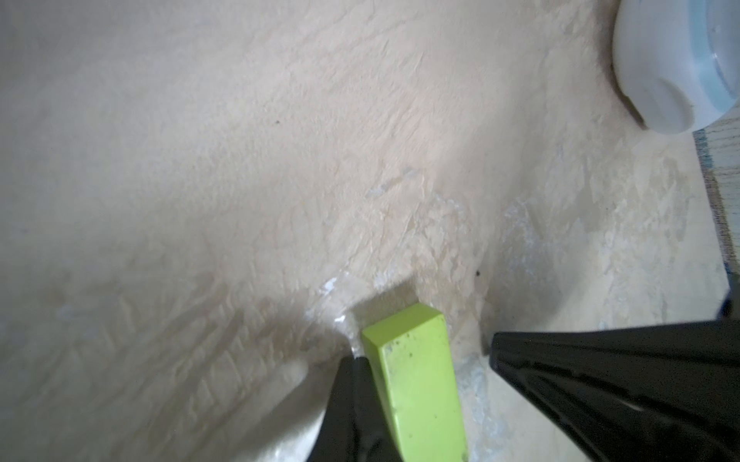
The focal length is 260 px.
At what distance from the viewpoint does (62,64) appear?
0.064 m

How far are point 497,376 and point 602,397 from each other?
39 millimetres

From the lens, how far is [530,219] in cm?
14.1

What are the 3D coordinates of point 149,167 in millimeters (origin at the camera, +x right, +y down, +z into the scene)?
(-57, -15, 71)

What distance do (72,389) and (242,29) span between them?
104 millimetres

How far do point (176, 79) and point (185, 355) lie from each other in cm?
7.5

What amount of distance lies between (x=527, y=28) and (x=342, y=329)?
0.174 m

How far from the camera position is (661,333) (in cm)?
9.3

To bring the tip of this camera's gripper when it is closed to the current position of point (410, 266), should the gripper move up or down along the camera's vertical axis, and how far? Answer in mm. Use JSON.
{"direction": "up", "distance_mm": 34}

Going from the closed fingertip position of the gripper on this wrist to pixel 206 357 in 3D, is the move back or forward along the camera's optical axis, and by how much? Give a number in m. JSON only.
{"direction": "back", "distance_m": 0.019}

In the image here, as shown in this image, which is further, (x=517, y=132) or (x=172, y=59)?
(x=517, y=132)

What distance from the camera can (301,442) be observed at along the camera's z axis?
0.285ft

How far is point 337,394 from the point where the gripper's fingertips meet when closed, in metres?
0.023

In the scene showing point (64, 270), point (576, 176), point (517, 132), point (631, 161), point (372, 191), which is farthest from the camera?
point (631, 161)

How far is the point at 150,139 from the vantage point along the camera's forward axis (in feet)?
0.233

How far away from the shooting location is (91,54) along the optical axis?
0.218ft

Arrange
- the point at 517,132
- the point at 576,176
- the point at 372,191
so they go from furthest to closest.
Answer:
1. the point at 576,176
2. the point at 517,132
3. the point at 372,191

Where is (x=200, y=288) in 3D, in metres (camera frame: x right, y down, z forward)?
(-0.046, 0.018, 0.076)

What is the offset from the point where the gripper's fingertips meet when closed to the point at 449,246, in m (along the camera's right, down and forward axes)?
(0.041, -0.041, 0.021)

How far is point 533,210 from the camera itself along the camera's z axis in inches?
5.60

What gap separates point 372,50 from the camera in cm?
10.0

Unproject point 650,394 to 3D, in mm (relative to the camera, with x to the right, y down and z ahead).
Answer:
(94, 51, 83)

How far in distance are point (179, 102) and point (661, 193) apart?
33.3cm

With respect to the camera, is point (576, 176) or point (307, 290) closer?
point (307, 290)

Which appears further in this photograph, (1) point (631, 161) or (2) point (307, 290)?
(1) point (631, 161)

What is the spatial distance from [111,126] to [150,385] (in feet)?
0.218

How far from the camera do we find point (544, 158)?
14.7cm
